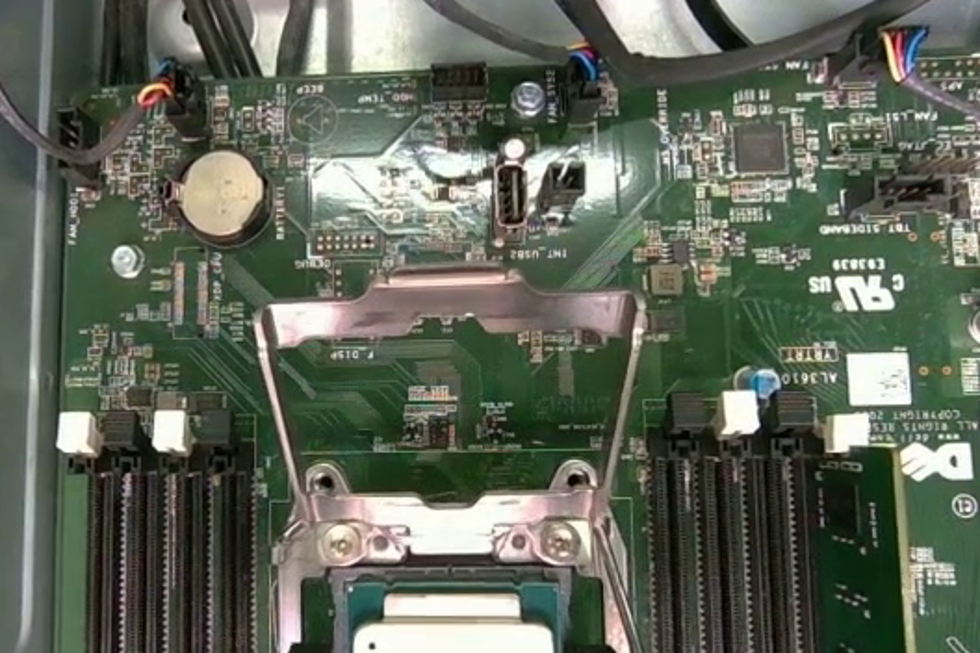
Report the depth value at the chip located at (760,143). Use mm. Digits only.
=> 166
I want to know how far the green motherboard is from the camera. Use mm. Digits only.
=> 164
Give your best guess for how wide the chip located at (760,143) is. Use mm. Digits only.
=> 12
